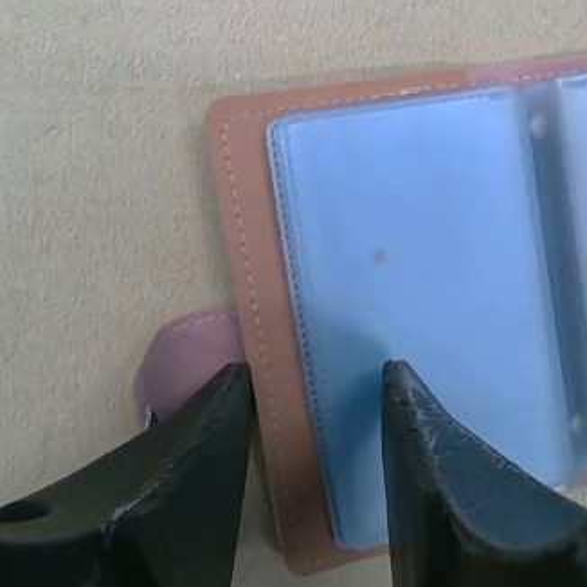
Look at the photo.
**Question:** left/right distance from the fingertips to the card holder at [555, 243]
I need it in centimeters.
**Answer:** right by 5.4

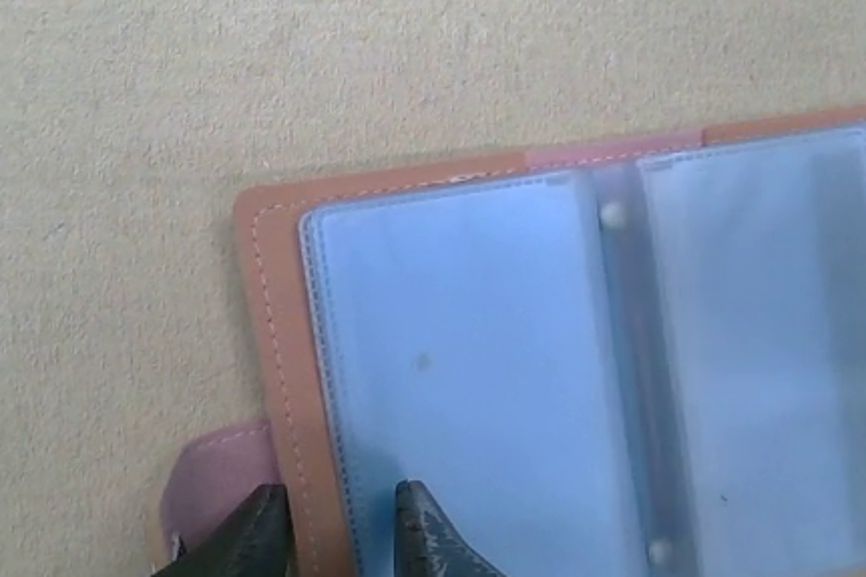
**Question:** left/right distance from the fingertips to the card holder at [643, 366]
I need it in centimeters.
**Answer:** right by 6.1

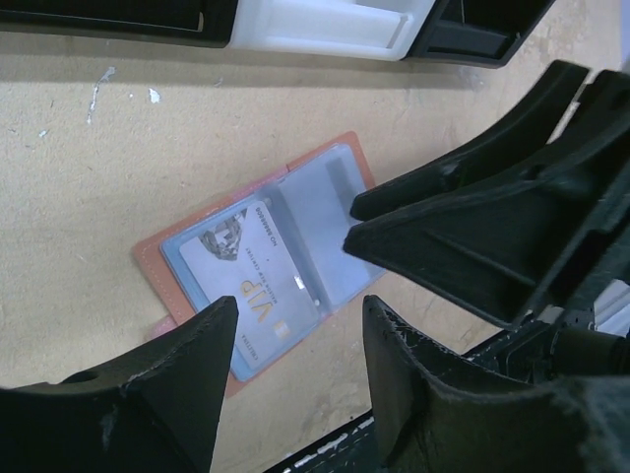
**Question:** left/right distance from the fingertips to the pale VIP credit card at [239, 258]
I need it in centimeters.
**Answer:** left by 3.8

